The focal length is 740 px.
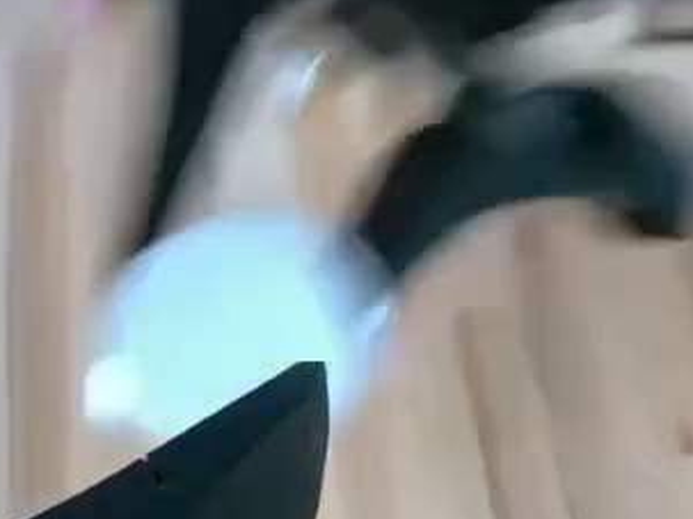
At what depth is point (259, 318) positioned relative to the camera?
5.49 inches

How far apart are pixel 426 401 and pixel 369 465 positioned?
4.9 cm

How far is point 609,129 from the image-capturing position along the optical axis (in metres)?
0.171

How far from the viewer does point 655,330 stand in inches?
17.62

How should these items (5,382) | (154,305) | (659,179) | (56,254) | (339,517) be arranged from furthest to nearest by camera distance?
1. (56,254)
2. (5,382)
3. (339,517)
4. (659,179)
5. (154,305)

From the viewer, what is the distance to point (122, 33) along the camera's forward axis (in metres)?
0.547

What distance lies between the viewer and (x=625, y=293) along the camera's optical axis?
45.8 cm

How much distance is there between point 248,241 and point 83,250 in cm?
36.7

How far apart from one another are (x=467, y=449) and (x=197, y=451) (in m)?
0.362

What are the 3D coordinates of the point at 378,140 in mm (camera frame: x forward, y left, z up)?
(508, -24, 80)

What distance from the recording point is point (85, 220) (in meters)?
0.486

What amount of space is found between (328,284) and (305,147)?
0.375 metres

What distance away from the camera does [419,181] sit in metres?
0.175

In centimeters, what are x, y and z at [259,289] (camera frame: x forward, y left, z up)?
(13.9, 1.5, -0.5)

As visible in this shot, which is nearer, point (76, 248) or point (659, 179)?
point (659, 179)

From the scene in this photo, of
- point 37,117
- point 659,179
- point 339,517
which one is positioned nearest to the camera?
point 659,179

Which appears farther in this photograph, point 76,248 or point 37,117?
point 37,117

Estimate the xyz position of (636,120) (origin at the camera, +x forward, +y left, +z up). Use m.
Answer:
(0.173, -0.071, 0.034)

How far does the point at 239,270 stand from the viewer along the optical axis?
0.453ft

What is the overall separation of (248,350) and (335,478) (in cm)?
29.8

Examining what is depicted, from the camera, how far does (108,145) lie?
508 mm

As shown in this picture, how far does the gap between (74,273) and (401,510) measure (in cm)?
23.7

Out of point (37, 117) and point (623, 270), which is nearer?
point (623, 270)
